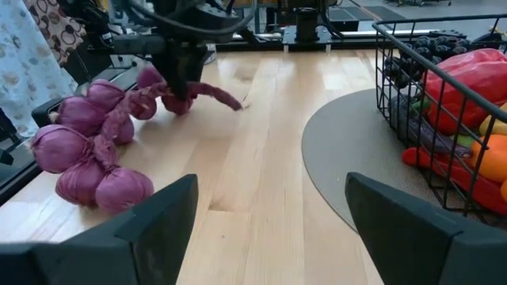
So is the basket located at (483, 202) left of the fingers, or right of them?
=> Right
So is the red pepper located at (476, 67) left of the fingers, or right of them?
=> Right
how much further does the gripper need to advance to be level with the red pepper located at (476, 67)
No need to be exact.
=> 162 mm
In the wrist cam view, is the red pepper located at (476, 67) up or down from where the gripper points, and by how much? No need to be exact.
=> Up 38 mm
Please tell me how far I should go up or down in the tool frame to center on the basket located at (483, 202). No need to be exact.
=> Down 72 mm
